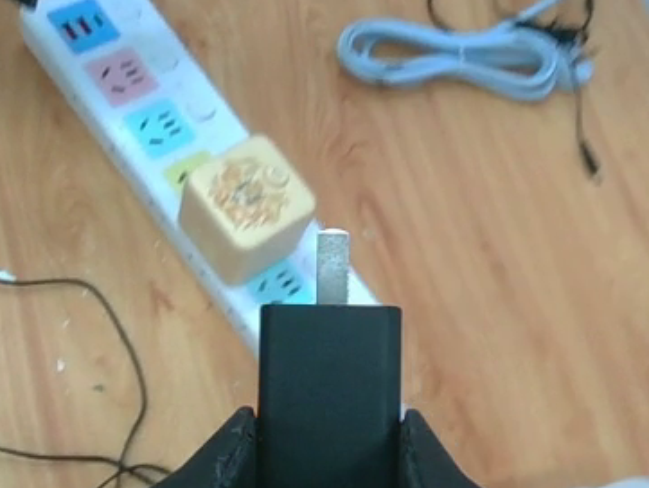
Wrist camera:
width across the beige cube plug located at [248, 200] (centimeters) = 7
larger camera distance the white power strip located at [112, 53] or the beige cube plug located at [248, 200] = white power strip
